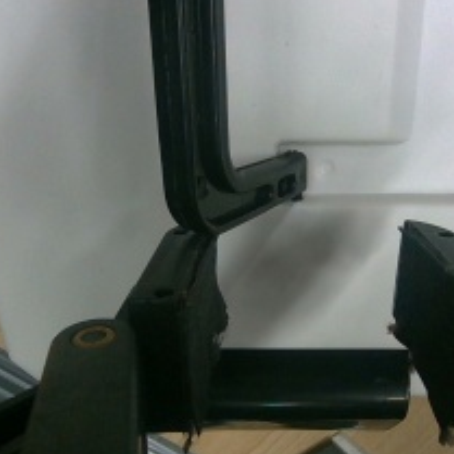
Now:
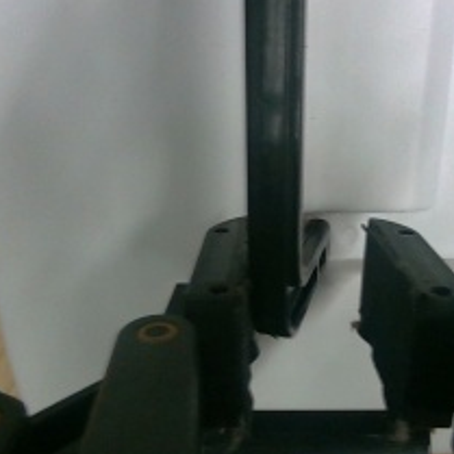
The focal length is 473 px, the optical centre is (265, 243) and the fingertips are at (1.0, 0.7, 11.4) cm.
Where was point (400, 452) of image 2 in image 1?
[382, 393]
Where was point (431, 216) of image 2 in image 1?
[407, 147]
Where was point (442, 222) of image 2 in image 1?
[417, 152]
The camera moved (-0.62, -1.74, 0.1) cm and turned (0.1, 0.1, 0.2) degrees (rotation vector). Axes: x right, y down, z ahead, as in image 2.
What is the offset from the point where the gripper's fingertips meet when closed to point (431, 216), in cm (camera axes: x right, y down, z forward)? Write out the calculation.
In image 1: (407, 147)
Lens distortion: small
With the camera's turn undone = (407, 147) rotated by (-0.1, -0.1, -0.2) degrees = (406, 147)
Parallax in y = 147 - 216 = -69 px
Pixels from centre = 147 - 243 = -96 px
Depth = (focal length × move down - pixels from centre × move ahead) / parallax = (473 × (-1.74) - (-96) × 0.1) / (-69) = (-823.02 - (-9.6)) / (-69) = -813.42 / (-69) = 11.8 cm
Right of the camera = (x - centre x) × depth / focal length = (431 - 265) × 11.8 / 473 = 4.1 cm
Down from the camera = (y - centre y) × depth / focal length = (216 - 243) × 11.8 / 473 = -0.7 cm
From the fingertips = (right, down, depth) - fingertips = (4.1, -0.7, 11.8) - (1.0, 0.7, 11.4) = (3.1, -1.4, 0.4) cm
Between the fingers? maybe
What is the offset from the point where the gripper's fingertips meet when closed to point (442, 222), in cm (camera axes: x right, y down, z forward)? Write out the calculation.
In image 1: (417, 152)
Lens distortion: small
With the camera's turn undone = (417, 152) rotated by (-0.1, -0.1, -0.2) degrees = (416, 152)
Parallax in y = 152 - 222 = -70 px
Pixels from centre = 152 - 243 = -91 px
Depth = (focal length × move down - pixels from centre × move ahead) / parallax = (473 × (-1.74) - (-91) × 0.1) / (-70) = (-823.02 - (-9.1)) / (-70) = -813.92 / (-70) = 11.6 cm
Right of the camera = (x - centre x) × depth / focal length = (442 - 265) × 11.6 / 473 = 4.3 cm
Down from the camera = (y - centre y) × depth / focal length = (222 - 243) × 11.6 / 473 = -0.5 cm
From the fingertips = (right, down, depth) - fingertips = (4.3, -0.5, 11.6) - (1.0, 0.7, 11.4) = (3.3, -1.2, 0.2) cm
Between the fingers? maybe
